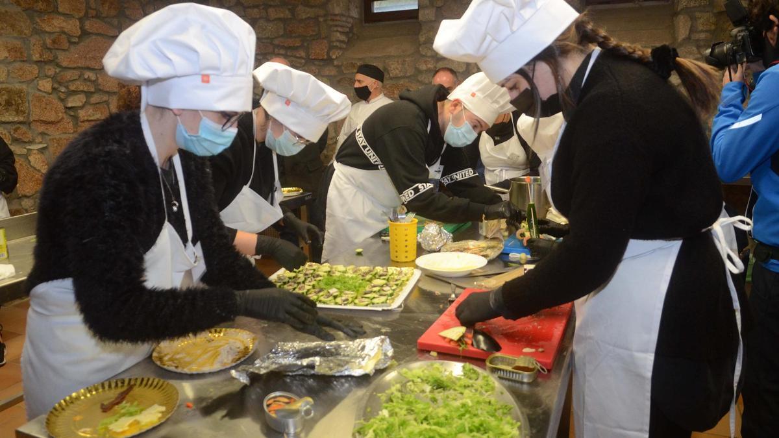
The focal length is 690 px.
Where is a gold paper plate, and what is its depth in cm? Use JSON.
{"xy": [205, 351], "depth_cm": 143.9}
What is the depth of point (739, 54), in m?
1.97
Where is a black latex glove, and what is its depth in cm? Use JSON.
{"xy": [277, 306], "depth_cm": 138.5}
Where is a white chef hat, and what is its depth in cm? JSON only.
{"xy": [300, 100], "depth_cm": 207.2}
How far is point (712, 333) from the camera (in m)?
1.33
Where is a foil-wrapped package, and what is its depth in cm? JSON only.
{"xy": [322, 357], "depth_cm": 138.0}
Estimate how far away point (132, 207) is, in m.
1.30
